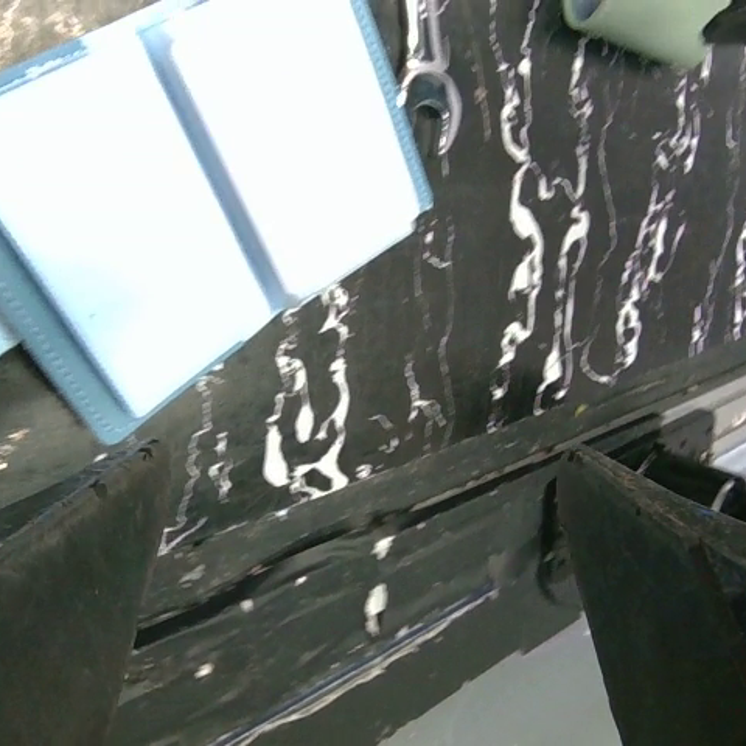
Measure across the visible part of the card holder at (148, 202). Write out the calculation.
True size ≈ 10.2 cm
Edges: (42, 55), (186, 387)
Size in the image = √((186 - 42)² + (387 - 55)²) = 362 px
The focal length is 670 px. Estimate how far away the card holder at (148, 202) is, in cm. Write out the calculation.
Distance from the camera = focal length · true size / size in the image = 670 · 10.2 / 362 = 18.9 cm
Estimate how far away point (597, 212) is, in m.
0.366
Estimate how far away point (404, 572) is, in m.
0.339
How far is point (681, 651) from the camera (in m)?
0.093
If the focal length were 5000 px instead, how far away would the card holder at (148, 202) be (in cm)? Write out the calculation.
Distance from the camera = focal length · true size / size in the image = 5000 · 10.2 / 362 = 140.9 cm
